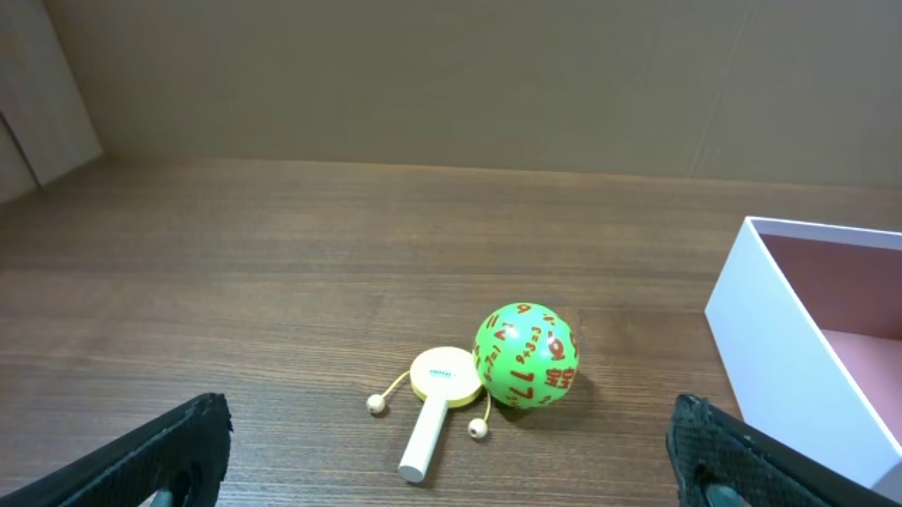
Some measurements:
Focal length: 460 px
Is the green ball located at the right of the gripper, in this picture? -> yes
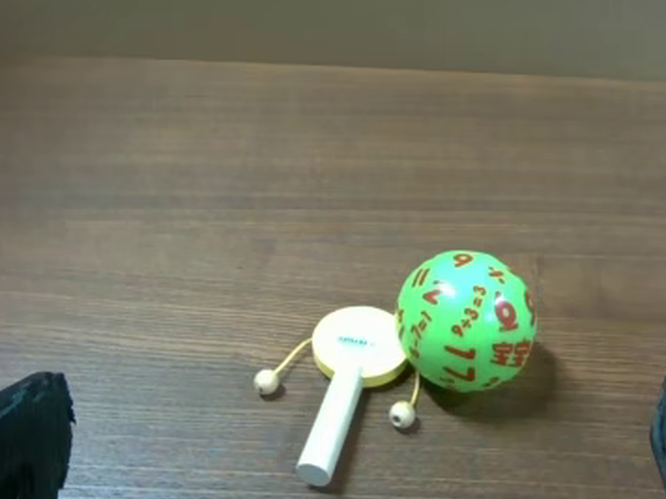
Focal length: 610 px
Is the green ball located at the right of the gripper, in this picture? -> yes
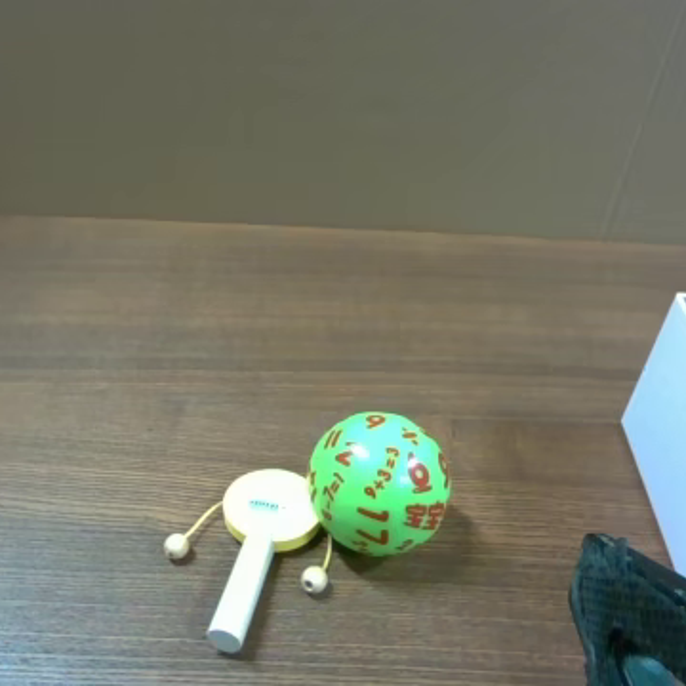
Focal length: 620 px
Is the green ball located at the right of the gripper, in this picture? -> yes
